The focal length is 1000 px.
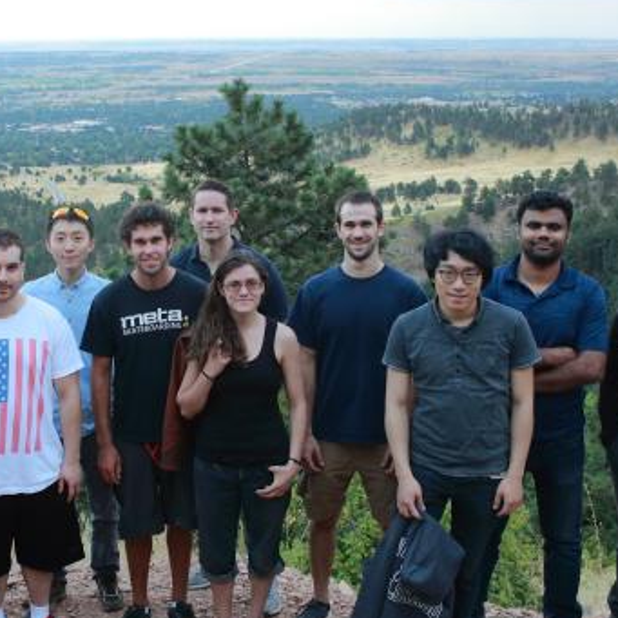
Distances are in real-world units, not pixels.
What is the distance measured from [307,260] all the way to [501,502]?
11.2 metres

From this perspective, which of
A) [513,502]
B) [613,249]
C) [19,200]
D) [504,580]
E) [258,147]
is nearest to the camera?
[513,502]

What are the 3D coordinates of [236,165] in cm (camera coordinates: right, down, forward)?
(-121, -239, 1645)

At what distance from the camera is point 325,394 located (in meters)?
4.57

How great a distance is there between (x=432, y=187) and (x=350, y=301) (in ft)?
239

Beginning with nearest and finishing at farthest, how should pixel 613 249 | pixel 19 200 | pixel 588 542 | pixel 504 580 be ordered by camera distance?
pixel 504 580, pixel 588 542, pixel 613 249, pixel 19 200

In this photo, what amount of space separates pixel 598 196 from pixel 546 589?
5499 centimetres

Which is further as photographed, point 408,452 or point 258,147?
point 258,147

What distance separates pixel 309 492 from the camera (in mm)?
4806

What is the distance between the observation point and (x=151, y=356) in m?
4.51

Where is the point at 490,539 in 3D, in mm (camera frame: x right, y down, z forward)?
(791, 1007, 4553)

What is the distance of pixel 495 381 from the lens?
4.18 metres

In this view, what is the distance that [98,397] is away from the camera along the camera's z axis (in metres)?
4.59

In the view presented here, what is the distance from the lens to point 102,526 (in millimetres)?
5191

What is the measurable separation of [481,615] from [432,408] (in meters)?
1.30

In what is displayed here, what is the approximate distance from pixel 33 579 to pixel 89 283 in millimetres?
1426

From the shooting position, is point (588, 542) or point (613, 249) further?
point (613, 249)

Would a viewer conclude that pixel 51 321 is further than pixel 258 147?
No

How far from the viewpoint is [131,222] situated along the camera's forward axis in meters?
4.36

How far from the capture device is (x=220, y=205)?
4793mm

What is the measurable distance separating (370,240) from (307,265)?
10.8 metres

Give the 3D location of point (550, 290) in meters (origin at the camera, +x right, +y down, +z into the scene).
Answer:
(1.07, -0.09, 4.54)

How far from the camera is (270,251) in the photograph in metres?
15.6
